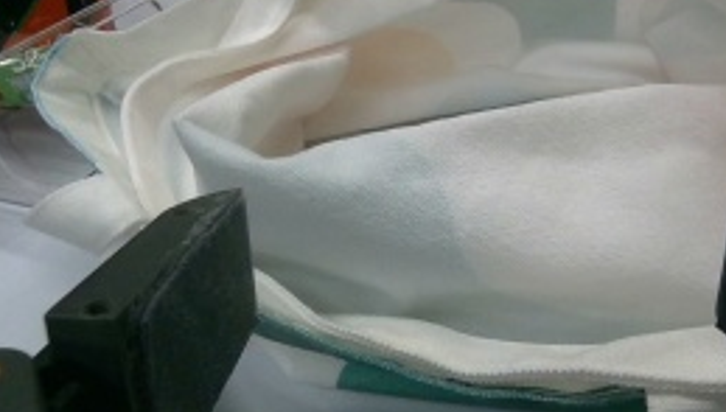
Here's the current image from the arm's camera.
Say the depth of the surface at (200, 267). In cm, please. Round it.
~8 centimetres
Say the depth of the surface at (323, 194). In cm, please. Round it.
~17 centimetres
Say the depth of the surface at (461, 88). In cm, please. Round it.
~31 centimetres
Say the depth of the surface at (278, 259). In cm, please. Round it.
~19 centimetres
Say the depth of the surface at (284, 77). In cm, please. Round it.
~24 centimetres
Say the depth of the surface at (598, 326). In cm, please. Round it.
~16 centimetres
